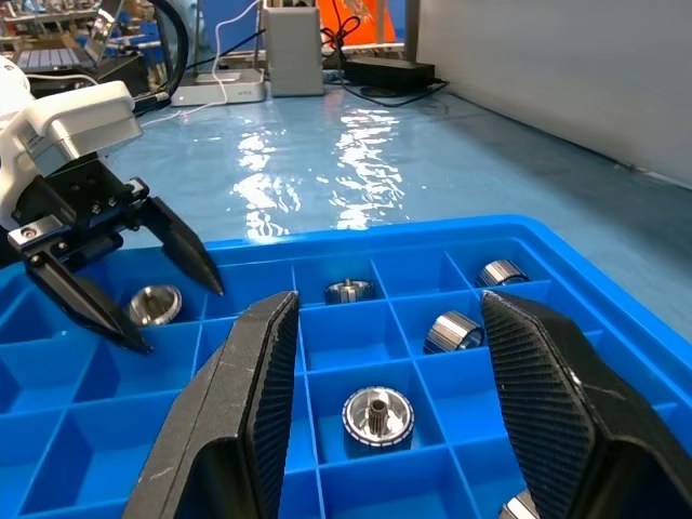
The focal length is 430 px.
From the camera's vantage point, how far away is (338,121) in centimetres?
73.3

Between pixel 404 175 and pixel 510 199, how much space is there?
0.126 m

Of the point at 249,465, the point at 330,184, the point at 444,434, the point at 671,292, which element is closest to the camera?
the point at 249,465

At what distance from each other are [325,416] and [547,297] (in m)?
0.147

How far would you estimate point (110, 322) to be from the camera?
0.674 ft

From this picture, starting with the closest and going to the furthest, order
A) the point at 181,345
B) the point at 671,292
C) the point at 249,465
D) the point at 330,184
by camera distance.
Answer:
1. the point at 249,465
2. the point at 181,345
3. the point at 671,292
4. the point at 330,184

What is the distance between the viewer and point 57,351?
0.717ft

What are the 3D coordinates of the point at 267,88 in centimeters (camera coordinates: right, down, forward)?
(-16.6, -39.2, 96.3)

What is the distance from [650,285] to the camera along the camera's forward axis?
308 mm

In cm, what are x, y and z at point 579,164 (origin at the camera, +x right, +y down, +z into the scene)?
(30.7, -12.3, 54.2)

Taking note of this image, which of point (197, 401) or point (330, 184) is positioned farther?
point (330, 184)

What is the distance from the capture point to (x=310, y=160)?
0.560 meters

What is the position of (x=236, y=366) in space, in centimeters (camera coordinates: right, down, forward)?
(-1.7, 1.8, 7.0)

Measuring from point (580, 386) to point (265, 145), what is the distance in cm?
60.5

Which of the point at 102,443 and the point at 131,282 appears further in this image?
the point at 131,282

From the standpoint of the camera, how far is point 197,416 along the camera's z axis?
0.207 ft

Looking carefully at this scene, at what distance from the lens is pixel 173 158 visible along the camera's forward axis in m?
0.579

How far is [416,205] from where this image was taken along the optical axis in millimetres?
437

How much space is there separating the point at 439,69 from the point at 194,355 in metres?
0.913

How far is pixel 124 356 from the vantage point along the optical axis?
0.740 feet

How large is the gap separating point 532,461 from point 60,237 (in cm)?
22.5

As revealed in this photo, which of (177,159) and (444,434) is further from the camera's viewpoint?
(177,159)

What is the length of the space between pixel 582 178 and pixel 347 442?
45.4cm
